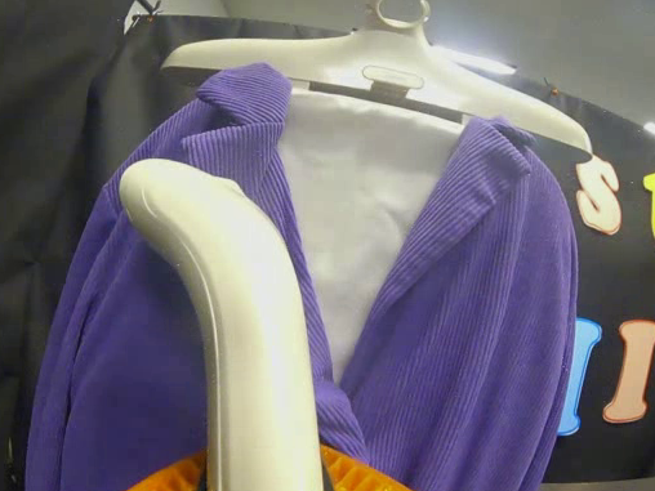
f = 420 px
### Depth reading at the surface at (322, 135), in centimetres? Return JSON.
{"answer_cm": 28.6}

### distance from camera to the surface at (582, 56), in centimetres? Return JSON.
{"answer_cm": 240.9}

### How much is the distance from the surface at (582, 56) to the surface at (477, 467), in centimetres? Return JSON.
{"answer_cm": 336.8}

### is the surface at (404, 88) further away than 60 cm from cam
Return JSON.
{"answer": false}

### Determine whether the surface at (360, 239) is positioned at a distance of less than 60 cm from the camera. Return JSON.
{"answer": true}

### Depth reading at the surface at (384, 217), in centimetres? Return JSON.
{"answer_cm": 27.2}

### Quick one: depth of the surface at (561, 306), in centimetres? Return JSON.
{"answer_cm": 25.8}

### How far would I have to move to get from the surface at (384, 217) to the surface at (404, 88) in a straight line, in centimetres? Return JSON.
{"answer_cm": 12.8}

